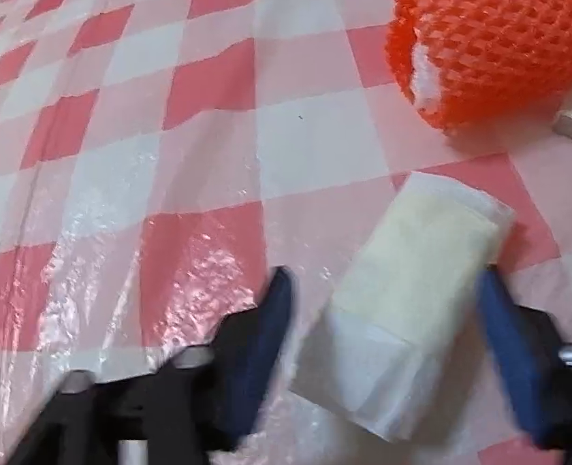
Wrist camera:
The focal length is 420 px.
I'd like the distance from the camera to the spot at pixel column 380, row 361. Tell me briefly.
Somewhere near 4.5 inches.

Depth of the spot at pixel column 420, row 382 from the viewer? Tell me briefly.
Roughly 4.3 inches from the viewpoint.

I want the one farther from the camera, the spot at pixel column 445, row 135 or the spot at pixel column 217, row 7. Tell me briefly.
The spot at pixel column 217, row 7 is farther.

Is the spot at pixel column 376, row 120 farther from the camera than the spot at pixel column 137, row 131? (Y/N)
N.

